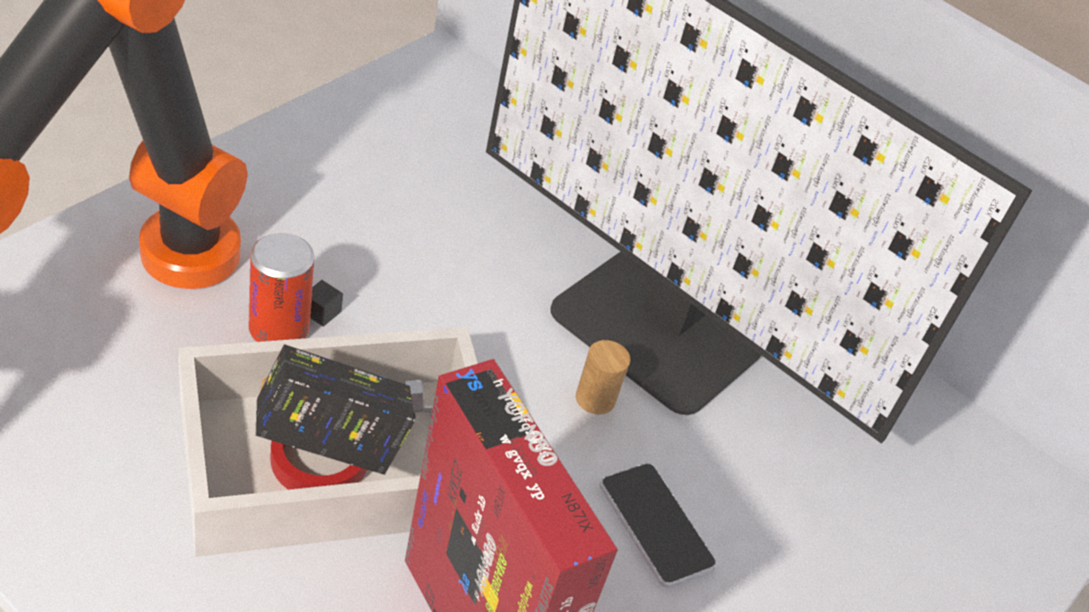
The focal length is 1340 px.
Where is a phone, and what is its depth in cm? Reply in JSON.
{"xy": [658, 524], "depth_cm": 138.5}
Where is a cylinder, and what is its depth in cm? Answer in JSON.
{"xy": [602, 376], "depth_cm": 143.7}
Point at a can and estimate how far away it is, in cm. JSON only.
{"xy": [280, 287], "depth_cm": 139.0}
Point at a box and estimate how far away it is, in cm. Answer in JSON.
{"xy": [333, 410], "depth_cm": 125.6}
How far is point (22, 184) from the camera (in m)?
1.238
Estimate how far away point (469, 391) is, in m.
1.100
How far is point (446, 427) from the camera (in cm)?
112.3
